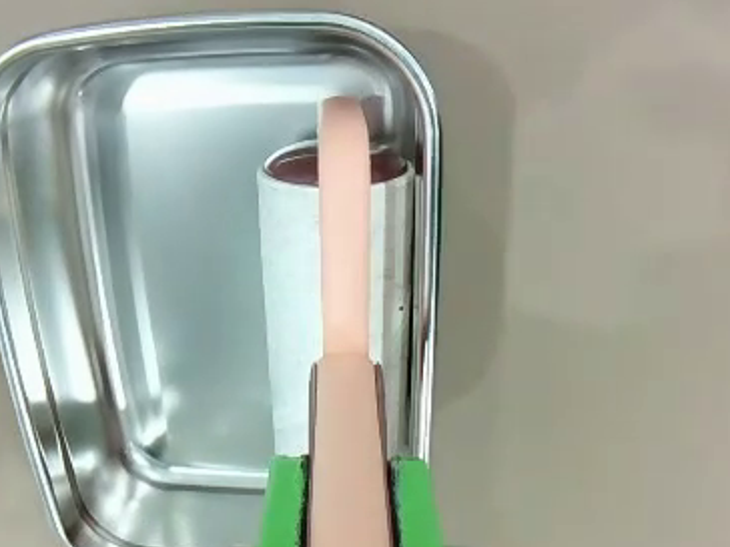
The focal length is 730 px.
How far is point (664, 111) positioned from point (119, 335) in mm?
204

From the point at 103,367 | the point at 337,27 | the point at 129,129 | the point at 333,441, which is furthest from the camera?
the point at 103,367

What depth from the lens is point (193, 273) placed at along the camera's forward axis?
0.813ft

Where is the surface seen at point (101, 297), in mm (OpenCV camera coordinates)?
(-93, 8, 246)

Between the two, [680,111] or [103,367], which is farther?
[103,367]

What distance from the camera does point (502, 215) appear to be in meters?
0.236

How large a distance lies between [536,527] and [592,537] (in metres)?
0.026

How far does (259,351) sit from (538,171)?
115mm

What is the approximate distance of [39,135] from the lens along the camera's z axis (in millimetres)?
208

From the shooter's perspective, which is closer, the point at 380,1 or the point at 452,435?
the point at 380,1

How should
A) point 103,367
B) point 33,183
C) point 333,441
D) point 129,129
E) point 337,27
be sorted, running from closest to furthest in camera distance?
point 333,441 < point 337,27 < point 33,183 < point 129,129 < point 103,367

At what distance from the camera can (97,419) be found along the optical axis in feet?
0.827

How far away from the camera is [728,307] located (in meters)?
0.244

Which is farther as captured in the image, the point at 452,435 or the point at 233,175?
the point at 452,435

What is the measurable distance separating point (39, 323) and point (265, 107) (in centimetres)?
9.9

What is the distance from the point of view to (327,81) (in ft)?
0.723

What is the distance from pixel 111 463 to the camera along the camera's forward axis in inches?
10.17

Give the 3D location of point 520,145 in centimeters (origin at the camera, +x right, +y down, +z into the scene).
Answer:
(5.0, -4.2, 22.8)

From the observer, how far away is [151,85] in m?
0.224

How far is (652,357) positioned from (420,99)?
0.145 m

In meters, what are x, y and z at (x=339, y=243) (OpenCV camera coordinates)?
(-0.005, -0.007, 0.159)

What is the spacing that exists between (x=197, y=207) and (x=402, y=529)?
15.1 cm

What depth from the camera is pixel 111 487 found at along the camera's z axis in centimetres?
25.3
